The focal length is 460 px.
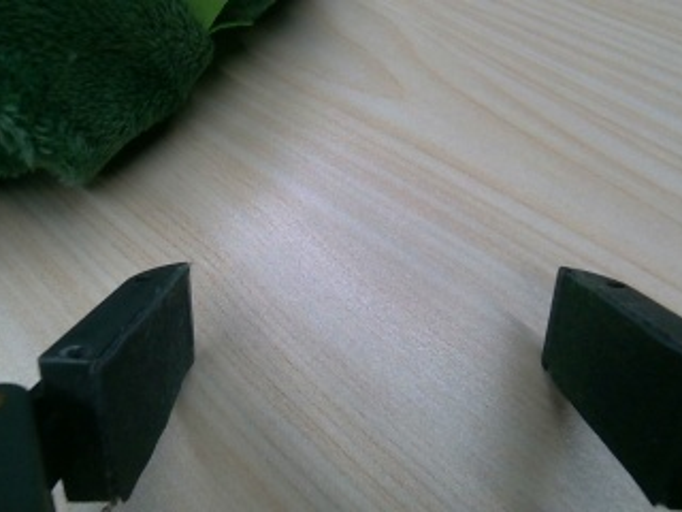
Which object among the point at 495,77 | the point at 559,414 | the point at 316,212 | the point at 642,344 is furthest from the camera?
the point at 495,77

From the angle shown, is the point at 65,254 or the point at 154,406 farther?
the point at 65,254

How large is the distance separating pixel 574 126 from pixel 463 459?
102 mm

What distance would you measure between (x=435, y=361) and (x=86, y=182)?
0.104 metres

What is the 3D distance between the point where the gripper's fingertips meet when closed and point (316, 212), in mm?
25

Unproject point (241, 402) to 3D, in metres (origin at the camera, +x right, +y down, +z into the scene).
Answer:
(-0.021, 0.031, 0.099)

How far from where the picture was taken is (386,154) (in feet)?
0.436

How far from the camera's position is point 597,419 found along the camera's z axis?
77mm

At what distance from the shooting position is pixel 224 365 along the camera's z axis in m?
0.102

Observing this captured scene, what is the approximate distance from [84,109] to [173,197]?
30 mm

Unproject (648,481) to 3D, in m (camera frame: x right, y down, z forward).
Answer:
(0.043, 0.032, 0.066)

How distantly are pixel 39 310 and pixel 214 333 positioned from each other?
43 millimetres

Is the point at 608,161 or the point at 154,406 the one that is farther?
the point at 608,161

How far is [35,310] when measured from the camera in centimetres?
10.7

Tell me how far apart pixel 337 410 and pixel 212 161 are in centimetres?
7.7

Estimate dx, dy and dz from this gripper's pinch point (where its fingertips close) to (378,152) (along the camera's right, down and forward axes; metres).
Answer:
(0.006, -0.038, 0.021)

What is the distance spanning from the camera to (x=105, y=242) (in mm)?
116

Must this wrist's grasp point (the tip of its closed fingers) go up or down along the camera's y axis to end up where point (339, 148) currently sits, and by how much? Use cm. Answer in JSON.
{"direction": "up", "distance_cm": 4.0}

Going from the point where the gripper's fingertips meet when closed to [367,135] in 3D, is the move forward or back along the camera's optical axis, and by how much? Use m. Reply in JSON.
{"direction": "forward", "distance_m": 0.023}

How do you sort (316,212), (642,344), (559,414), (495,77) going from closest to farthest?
1. (642,344)
2. (559,414)
3. (316,212)
4. (495,77)

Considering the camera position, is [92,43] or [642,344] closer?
[642,344]

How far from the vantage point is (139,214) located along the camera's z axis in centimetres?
12.1

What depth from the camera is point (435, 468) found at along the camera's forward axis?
9.4 centimetres

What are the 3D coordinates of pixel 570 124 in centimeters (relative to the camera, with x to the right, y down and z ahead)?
(6.8, -3.9, 14.1)

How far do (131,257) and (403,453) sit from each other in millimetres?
80

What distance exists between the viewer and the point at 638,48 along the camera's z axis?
0.520ft

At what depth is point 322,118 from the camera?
13.9cm
